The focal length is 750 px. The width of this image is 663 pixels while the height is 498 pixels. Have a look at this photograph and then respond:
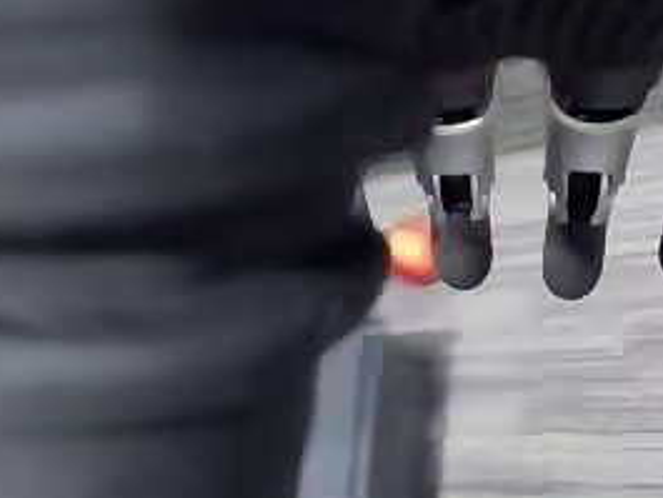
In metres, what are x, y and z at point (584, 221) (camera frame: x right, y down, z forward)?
(0.059, -0.007, 0.176)

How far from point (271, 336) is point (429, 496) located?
613 mm

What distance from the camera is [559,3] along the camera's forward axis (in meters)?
0.078

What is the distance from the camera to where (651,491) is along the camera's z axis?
0.532 m

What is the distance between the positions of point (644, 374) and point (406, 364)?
213 millimetres

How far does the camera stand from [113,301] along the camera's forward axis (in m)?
0.058

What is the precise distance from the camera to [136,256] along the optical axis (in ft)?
0.189

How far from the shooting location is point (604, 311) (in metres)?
0.595

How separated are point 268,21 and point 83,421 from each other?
0.105 feet

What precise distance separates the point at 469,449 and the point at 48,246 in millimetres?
609

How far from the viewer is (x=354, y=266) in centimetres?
6.5

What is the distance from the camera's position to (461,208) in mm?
171

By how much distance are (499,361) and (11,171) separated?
24.05 inches

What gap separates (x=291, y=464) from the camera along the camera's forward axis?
74 millimetres

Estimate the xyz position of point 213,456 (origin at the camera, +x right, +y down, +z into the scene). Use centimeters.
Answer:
(-1.0, 1.8, 6.5)

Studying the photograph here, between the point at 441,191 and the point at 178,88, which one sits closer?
the point at 178,88

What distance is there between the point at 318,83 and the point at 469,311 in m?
0.622

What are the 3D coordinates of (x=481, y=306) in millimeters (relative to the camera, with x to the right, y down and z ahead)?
(132, 49, 658)

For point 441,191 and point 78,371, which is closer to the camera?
point 78,371

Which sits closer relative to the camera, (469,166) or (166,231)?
(166,231)

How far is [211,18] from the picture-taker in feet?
0.170
